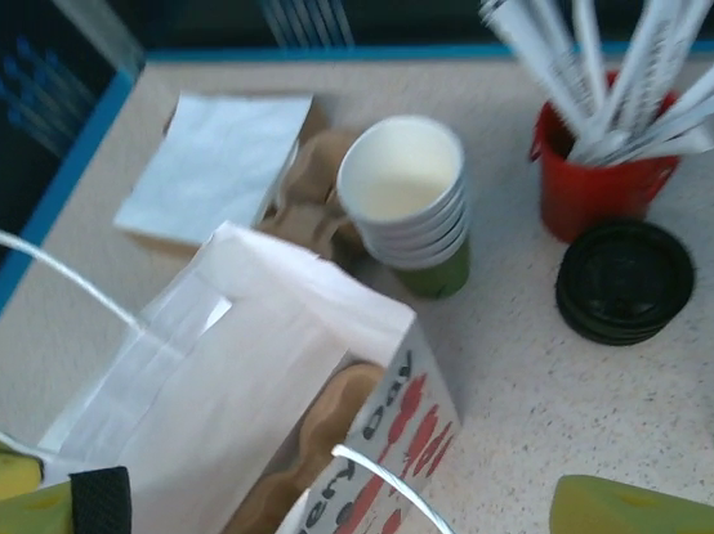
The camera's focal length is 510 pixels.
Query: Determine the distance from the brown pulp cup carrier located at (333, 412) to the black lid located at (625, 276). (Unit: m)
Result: 0.256m
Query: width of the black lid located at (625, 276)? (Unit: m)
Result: 0.097m
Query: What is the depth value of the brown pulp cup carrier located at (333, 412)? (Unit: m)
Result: 0.428m
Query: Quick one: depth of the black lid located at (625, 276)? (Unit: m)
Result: 0.389m
